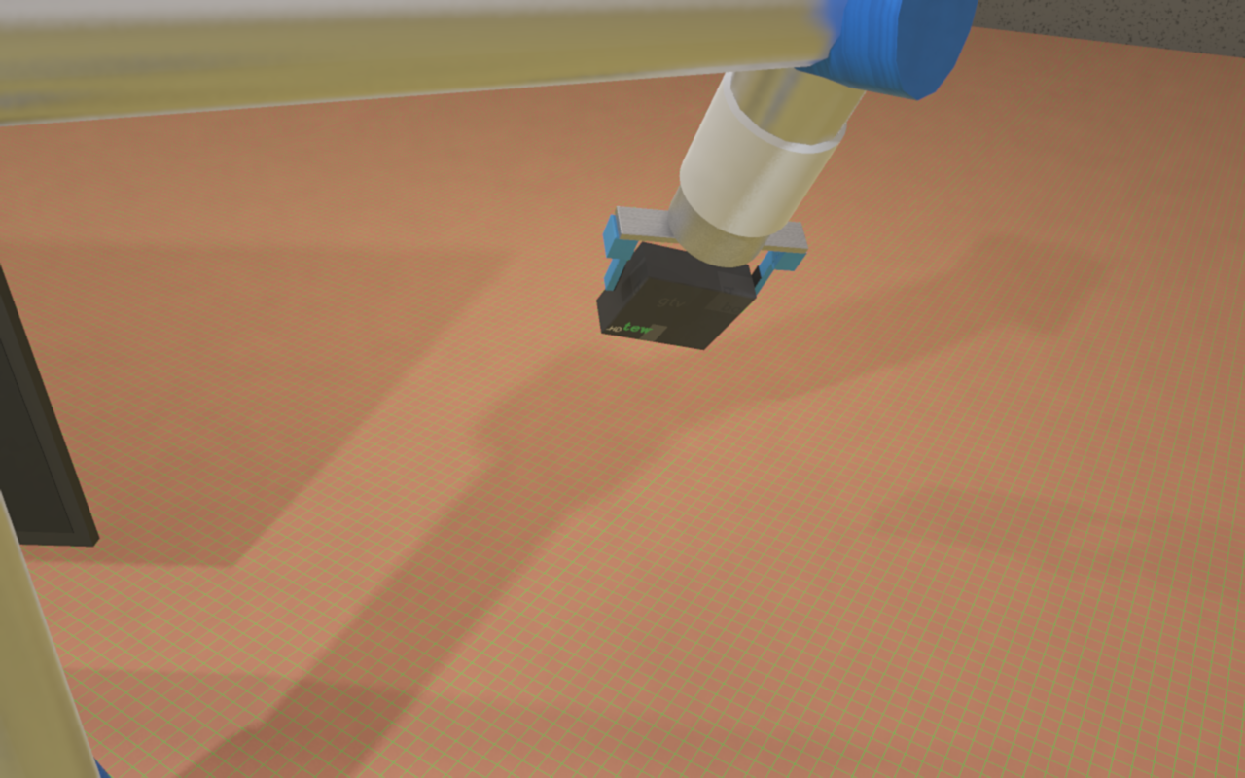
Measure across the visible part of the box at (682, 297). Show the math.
Real size ~ 9.1 cm
Endpoints: (616, 286), (746, 308)
Apparent size = sqrt((746 - 616)**2 + (308 - 286)**2) = 132 px
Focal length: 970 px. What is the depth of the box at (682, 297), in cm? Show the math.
Distance = focal length * real size / apparent size = 970 * 9.1 / 132 = 66.9 cm
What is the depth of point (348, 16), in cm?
31.0
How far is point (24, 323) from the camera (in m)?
1.070
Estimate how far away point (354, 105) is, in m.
1.798
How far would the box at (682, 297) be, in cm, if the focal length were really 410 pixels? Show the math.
Distance = focal length * real size / apparent size = 410 * 9.1 / 132 = 28.3 cm
